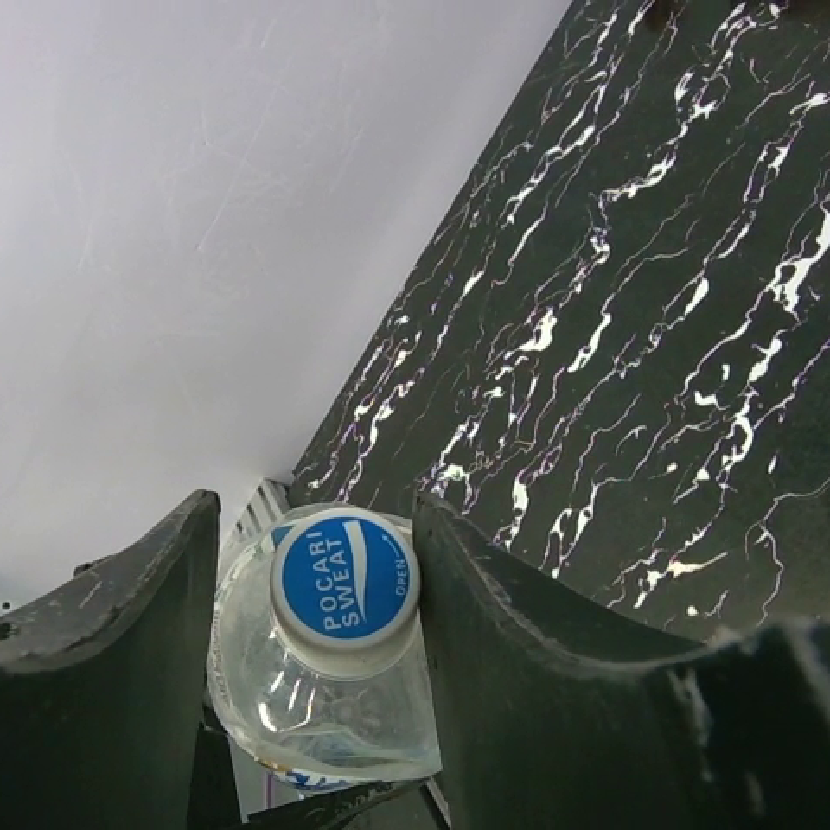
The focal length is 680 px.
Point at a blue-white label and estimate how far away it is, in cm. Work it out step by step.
Pixel: (344, 571)
Edge pixels: (282, 578), (408, 578)
Size in the image = 408 − 282 = 126 px
Physical size ≈ 2.4 cm
Distance = focal length × physical size ÷ size in the image = 680 × 2.4 ÷ 126 = 13.0 cm
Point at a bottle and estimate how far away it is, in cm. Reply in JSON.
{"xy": [317, 666], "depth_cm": 12.9}
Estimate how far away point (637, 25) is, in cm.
59.6
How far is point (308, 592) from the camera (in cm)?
12.9
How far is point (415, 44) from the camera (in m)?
0.699
